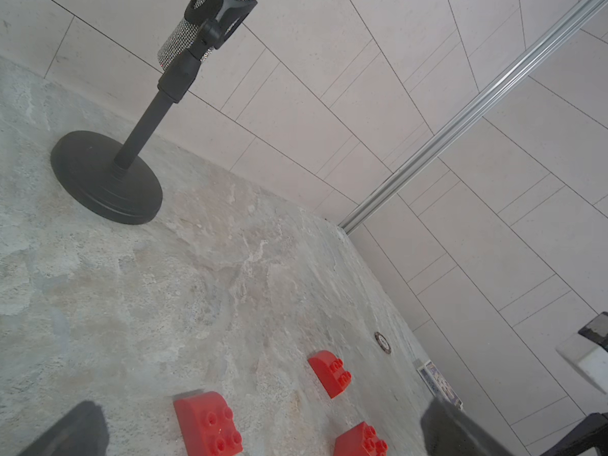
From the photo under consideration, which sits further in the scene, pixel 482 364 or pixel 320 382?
pixel 482 364

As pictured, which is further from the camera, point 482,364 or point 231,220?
point 482,364

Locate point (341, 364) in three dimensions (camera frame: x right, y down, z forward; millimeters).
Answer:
(39, 144, 398)

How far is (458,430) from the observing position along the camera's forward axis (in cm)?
8.4

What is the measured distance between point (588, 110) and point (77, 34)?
912mm

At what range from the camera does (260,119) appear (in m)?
0.57

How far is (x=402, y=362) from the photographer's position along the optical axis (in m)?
0.60

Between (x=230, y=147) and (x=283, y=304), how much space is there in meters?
0.28

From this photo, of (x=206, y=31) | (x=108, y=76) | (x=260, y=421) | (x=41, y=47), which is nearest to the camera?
(x=206, y=31)

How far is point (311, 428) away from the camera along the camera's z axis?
329 millimetres

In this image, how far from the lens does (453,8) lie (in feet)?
1.98

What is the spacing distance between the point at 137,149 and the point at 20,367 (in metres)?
0.19

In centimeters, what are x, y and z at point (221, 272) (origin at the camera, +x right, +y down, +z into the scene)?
(-9.3, 4.6, 37.3)

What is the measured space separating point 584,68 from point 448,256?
45.2 cm

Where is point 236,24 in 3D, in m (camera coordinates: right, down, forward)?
(-0.059, -0.162, 0.281)

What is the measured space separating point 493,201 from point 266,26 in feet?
2.01

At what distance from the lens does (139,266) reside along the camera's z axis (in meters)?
0.28

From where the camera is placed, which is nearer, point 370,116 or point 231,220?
point 231,220

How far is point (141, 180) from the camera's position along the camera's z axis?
33.8 cm

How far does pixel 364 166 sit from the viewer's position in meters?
0.81

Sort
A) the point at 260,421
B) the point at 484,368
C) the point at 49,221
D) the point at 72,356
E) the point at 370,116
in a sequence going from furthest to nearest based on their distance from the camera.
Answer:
the point at 484,368
the point at 370,116
the point at 260,421
the point at 49,221
the point at 72,356

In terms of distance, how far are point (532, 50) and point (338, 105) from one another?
0.48 meters

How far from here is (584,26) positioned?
77.6 centimetres
